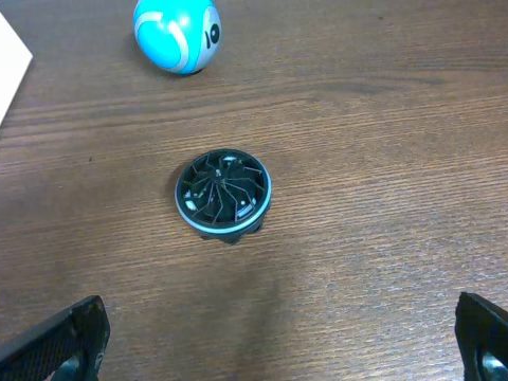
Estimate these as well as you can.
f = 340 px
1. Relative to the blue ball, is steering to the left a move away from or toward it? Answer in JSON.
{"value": "toward"}
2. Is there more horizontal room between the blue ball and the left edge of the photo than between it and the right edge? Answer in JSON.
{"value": "no"}
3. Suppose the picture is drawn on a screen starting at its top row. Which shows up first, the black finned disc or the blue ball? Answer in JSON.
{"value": "the blue ball"}
